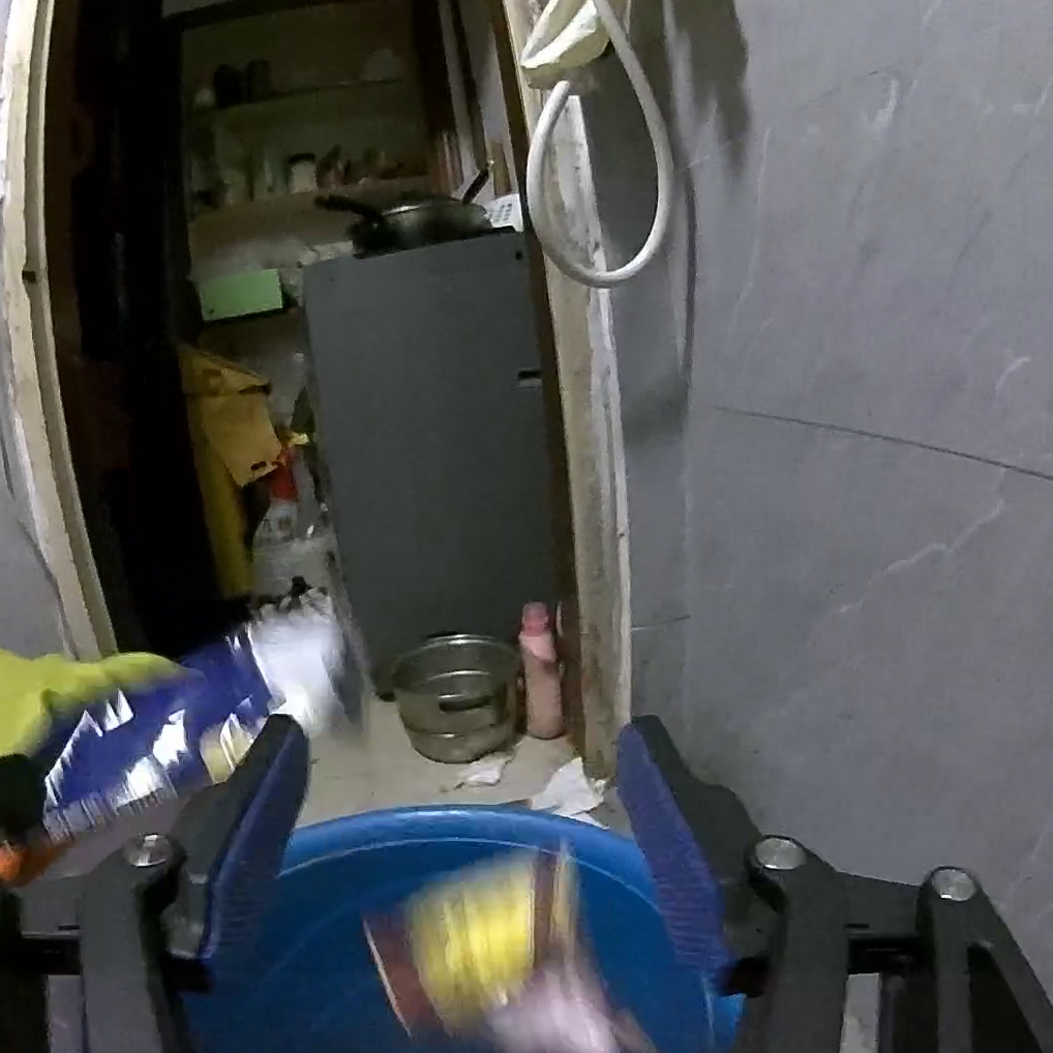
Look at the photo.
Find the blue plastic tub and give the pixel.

(358, 845)

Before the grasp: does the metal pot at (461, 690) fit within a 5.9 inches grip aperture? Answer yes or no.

no

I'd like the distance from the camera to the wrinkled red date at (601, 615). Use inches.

no wrinkled red date visible

